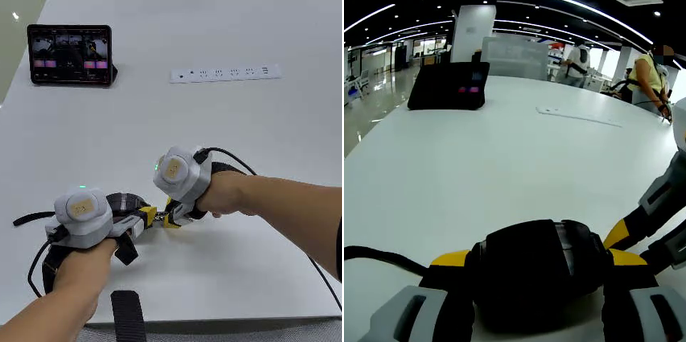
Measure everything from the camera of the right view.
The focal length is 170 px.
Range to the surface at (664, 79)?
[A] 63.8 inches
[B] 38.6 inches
[B]
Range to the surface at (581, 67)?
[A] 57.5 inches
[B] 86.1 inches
[B]
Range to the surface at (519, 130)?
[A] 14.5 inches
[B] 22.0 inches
[A]
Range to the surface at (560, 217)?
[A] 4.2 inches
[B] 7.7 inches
[B]
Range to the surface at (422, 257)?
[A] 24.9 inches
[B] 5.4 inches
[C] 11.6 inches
[B]
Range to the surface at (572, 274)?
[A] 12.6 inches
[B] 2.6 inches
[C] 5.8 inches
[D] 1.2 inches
[B]
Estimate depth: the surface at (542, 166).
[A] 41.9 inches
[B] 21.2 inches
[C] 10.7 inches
[C]
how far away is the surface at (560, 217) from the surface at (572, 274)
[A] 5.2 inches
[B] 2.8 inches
[A]
